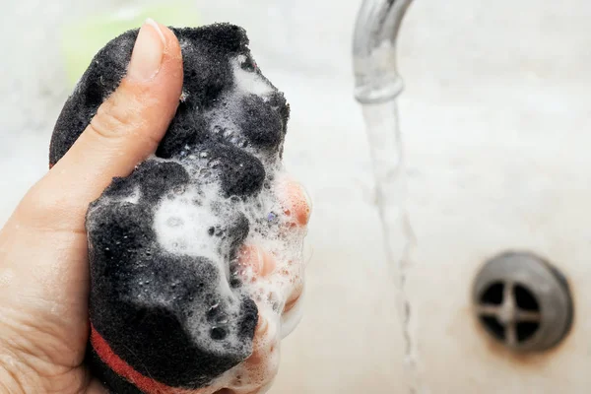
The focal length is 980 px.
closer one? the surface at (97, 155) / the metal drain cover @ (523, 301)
The closer one is the surface at (97, 155).
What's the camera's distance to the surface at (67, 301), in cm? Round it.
Depth: 24 centimeters.
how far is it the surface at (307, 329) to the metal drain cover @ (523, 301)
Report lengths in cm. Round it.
My estimate is 10 centimeters.
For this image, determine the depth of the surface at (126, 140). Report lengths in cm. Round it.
The surface at (126, 140) sits about 23 centimeters away.
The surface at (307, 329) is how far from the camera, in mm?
The depth is 437 millimeters.
